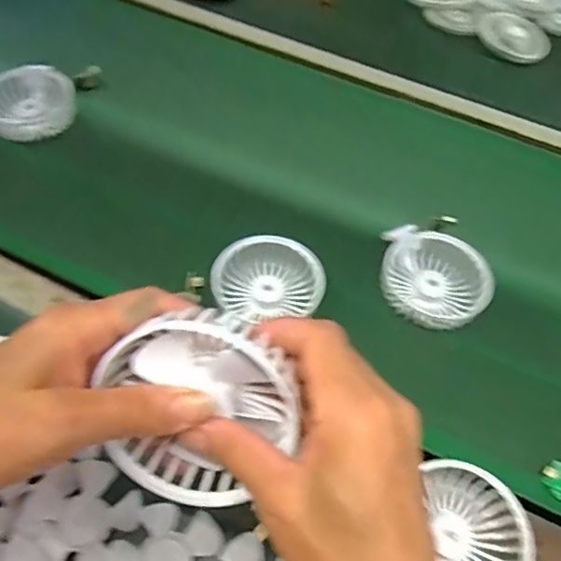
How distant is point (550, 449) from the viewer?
590 mm

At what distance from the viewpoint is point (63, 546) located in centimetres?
33.1

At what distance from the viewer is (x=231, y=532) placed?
1.149ft

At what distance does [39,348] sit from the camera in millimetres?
207

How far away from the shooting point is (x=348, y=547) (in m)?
0.179

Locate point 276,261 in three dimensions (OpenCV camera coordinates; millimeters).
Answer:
(-4, -18, 490)

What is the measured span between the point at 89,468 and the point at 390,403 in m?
0.243

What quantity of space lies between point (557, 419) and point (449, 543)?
1.035 ft

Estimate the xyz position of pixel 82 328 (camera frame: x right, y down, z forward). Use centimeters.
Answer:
(-8.0, 1.9, 21.5)

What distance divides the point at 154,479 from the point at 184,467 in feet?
0.055

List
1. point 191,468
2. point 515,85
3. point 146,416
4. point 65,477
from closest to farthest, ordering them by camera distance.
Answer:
point 146,416, point 191,468, point 65,477, point 515,85

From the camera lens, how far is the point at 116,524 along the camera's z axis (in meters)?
0.350

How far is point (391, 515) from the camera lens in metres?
0.180

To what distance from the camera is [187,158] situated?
81.6 cm

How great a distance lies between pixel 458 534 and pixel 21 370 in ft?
0.967

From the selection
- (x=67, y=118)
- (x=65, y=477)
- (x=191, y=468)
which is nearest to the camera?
(x=191, y=468)

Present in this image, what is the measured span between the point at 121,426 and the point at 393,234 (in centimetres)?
33.4

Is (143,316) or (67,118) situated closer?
(143,316)

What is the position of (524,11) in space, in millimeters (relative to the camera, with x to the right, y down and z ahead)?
(325, -359, 713)

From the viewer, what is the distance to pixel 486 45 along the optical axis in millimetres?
669

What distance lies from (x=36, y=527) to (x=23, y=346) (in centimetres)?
18.2

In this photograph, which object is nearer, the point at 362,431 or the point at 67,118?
the point at 362,431

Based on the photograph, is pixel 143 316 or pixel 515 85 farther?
pixel 515 85
